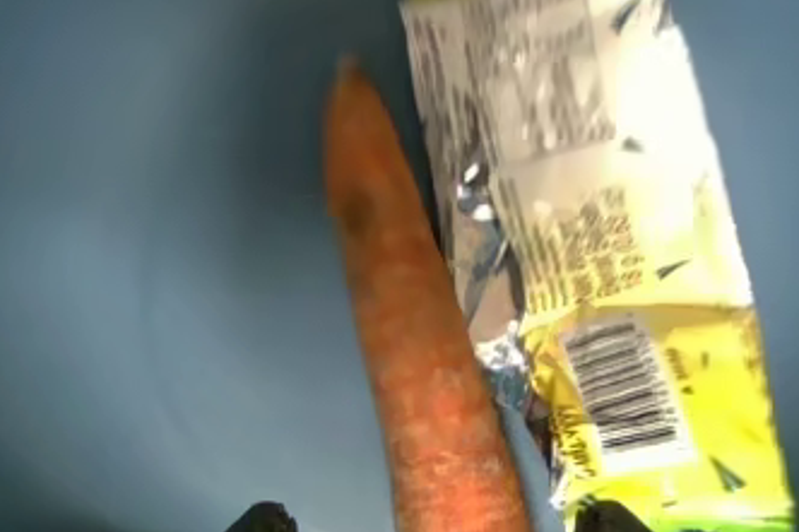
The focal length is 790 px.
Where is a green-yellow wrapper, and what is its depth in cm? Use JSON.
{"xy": [602, 215], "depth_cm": 15.1}
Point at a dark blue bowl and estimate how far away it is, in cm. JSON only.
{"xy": [39, 314], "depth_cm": 15.1}
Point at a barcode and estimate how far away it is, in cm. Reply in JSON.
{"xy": [631, 386], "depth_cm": 14.7}
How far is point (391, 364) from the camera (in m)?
0.146
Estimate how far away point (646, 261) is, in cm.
14.9
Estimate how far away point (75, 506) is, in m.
0.149
